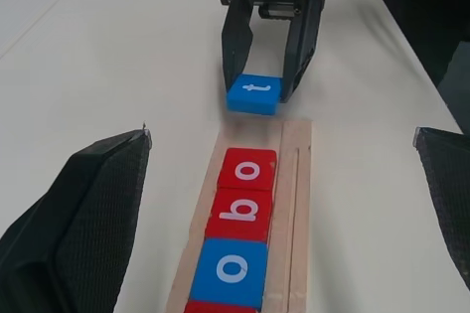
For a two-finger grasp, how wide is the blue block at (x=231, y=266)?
3.0 centimeters
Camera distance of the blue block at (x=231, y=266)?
17.0 centimeters
